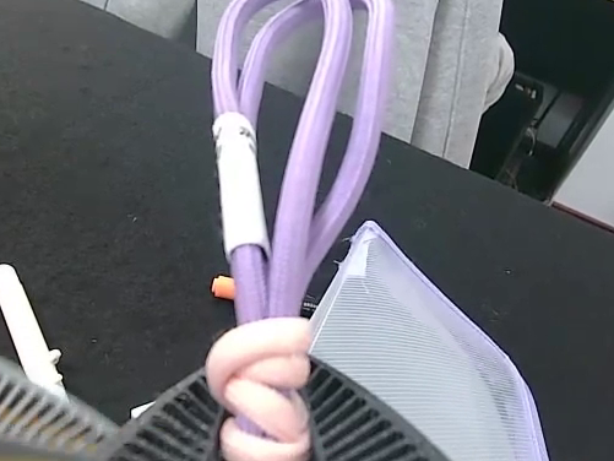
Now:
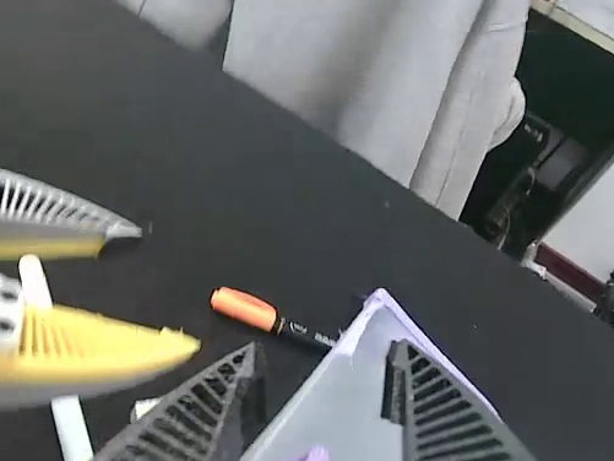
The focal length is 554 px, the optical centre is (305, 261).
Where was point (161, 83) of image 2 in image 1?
[128, 72]
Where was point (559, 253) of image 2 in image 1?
[573, 209]
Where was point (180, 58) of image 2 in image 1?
[146, 45]
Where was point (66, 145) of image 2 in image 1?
[32, 145]
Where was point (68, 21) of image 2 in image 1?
[21, 25]
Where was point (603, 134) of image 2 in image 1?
[599, 79]
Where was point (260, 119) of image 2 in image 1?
hidden
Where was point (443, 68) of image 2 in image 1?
[426, 16]
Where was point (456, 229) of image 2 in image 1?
[469, 177]
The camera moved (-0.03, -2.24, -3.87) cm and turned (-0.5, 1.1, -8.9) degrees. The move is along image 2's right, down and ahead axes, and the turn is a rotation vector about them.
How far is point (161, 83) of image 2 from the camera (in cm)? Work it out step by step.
Same point in image 1: (128, 72)
Lens distortion: small
With the camera's turn undone = (128, 72) rotated by (0.5, -1.1, 8.9) degrees = (148, 39)
Disparity in y = 39 - 83 = -44 px
Pixels from centre = 39 - 261 = -222 px
Depth = (focal length · move down - pixels from centre · move ahead) / disparity = (554 · (-2.24) - (-222) · (-3.87)) / (-44) = (-1240.96 - 859.14) / (-44) = -2100.1 / (-44) = 47.7 cm
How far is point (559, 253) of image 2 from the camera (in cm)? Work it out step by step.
Same point in image 1: (573, 209)
Lens distortion: small
With the camera's turn undone = (573, 209) rotated by (0.5, -1.1, 8.9) degrees = (565, 246)
Disparity in y = 246 - 253 = -7 px, too small to triangulate
Estimated depth ≈ 173.0 cm
